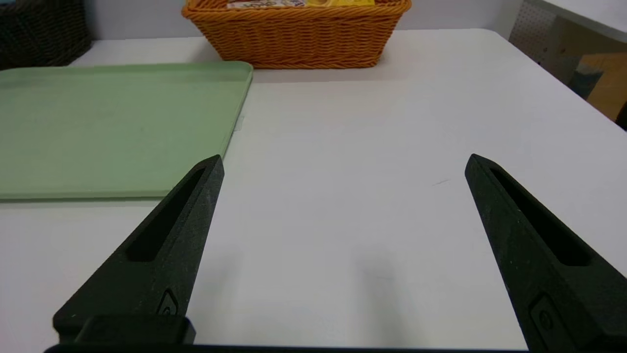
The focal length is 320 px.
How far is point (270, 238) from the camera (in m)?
0.231
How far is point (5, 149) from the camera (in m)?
0.320
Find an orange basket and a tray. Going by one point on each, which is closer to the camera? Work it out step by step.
Orange basket: pixel (299, 39), depth ≈ 41.6 cm
Tray: pixel (113, 128), depth ≈ 34.5 cm
Depths: 34.5 < 41.6
Closer to the camera: tray
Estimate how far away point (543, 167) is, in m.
0.280
